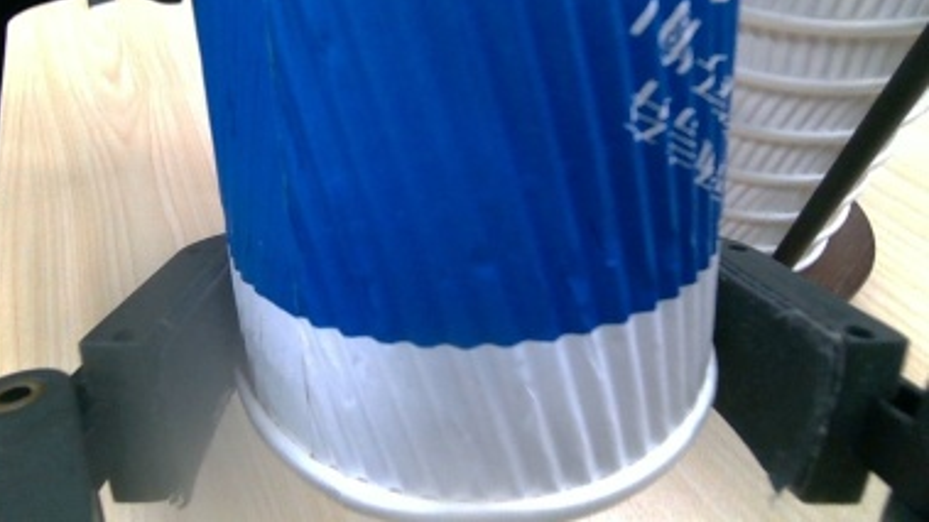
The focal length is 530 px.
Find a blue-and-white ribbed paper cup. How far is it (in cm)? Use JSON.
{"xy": [469, 82], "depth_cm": 4.8}
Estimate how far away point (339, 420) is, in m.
0.06
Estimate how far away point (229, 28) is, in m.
0.05
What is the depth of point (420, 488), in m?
0.06
